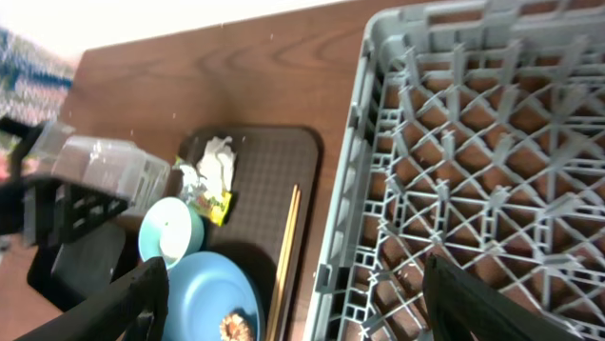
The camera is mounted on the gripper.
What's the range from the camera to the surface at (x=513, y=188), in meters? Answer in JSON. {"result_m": 0.360}
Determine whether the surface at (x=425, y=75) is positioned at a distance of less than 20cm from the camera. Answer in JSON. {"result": false}
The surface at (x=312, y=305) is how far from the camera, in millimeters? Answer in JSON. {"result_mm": 325}
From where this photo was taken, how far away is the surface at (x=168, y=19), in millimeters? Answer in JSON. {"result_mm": 712}
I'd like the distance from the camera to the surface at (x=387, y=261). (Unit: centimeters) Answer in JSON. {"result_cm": 39.8}
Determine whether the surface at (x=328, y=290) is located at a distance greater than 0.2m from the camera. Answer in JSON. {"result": true}
